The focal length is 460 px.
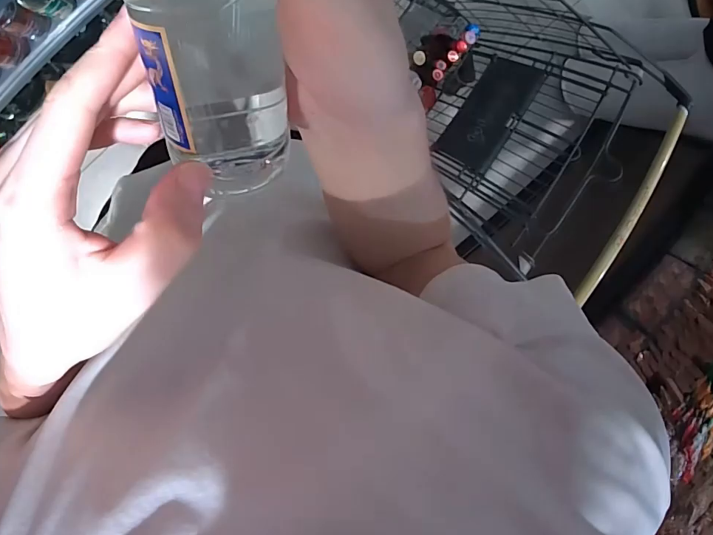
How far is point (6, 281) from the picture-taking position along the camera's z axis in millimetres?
143

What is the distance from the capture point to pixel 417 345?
0.795 feet

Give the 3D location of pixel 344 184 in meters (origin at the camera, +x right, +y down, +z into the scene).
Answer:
(-0.006, -0.048, 0.266)

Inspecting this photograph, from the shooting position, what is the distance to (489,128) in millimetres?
852

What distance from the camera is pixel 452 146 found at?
2.969 feet

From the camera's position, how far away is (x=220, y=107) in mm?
154

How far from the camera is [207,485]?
0.583 ft

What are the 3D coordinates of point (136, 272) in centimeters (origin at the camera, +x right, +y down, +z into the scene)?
(-7.8, 0.2, 14.9)

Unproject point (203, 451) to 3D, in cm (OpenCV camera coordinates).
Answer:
(-6.6, 8.7, 19.0)

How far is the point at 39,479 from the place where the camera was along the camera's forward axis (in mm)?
187

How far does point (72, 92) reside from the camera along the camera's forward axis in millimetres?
121

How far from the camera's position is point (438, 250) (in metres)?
0.385
